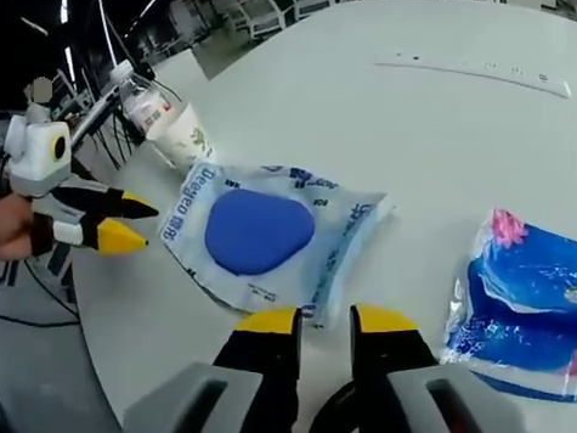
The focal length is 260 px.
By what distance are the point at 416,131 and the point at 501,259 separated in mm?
145

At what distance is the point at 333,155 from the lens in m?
0.239

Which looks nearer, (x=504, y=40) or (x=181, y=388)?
(x=181, y=388)

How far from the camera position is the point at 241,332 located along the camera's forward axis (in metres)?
0.085

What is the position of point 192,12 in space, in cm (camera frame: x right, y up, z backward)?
(-229.3, 432.0, -403.8)

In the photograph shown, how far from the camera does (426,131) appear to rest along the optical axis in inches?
8.19

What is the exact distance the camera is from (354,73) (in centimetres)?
32.3

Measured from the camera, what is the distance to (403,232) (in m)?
0.166

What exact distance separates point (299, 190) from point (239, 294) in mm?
99

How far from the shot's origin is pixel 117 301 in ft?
0.817

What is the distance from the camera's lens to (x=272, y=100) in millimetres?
362

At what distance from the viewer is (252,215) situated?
0.219 metres

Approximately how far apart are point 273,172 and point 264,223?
0.197 ft

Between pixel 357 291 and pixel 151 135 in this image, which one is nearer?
pixel 357 291

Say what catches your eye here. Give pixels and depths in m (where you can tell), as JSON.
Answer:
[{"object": "pouch", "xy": [264, 236], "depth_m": 0.202}, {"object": "white power strip", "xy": [470, 72], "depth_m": 0.230}, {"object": "blue tissue pack", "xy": [543, 303]}]

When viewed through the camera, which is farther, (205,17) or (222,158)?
(205,17)

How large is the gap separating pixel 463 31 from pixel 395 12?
0.820ft

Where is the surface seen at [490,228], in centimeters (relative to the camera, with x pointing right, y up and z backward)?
(11.8, -1.0, -11.8)
